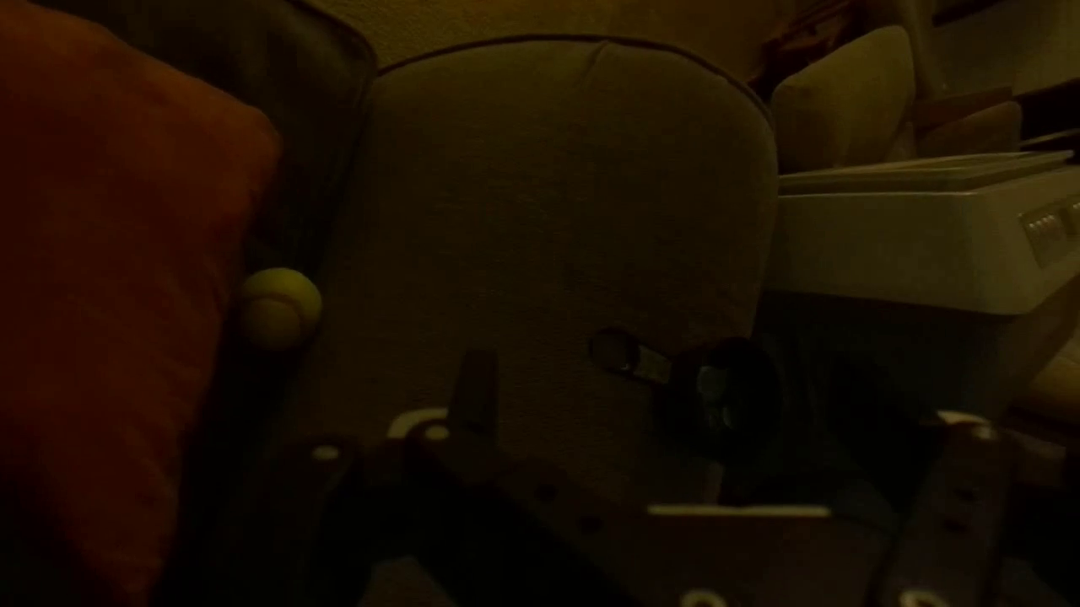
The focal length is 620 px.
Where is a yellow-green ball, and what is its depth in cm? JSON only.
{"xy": [279, 300], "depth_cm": 44.7}
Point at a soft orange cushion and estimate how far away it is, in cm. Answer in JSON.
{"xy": [140, 154], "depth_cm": 34.0}
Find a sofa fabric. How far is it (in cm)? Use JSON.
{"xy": [841, 104], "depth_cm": 108.0}
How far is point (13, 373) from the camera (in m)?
0.296
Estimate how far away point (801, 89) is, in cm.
103.8
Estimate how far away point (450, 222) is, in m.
0.421
